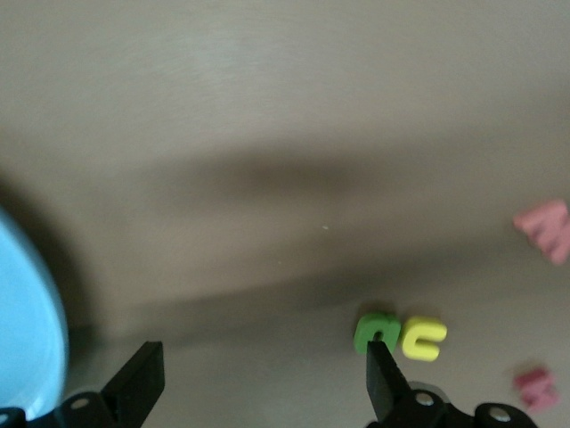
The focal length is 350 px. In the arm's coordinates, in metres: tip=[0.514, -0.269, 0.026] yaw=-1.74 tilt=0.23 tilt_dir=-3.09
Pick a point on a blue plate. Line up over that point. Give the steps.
Blue plate: at (32, 318)
Spot straight below the gripper: (266, 309)
Error right in the picture ≈ -0.118 m
Error up in the picture ≈ 0.010 m, ignoring height (the point only appears below the landing spot because of the viewpoint)
Picture right, in the arm's axes = (cos(yaw), sin(yaw)) = (cos(-1.74), sin(-1.74)) = (-0.168, -0.986)
Picture up, in the arm's axes = (-sin(yaw), cos(yaw)) = (0.986, -0.168)
Move = error right * picture right + error up * picture up = -0.118 * (-0.168, -0.986) + 0.010 * (0.986, -0.168) = (0.030, 0.115) m
New position = tip + move = (0.514, -0.269) + (0.030, 0.115) = (0.544, -0.154) m
Distance to move = sqrt(0.030^2 + 0.115^2) = 0.119 m
Already lined up (within 0.02 m)? 0.119 >= 0.02, so no
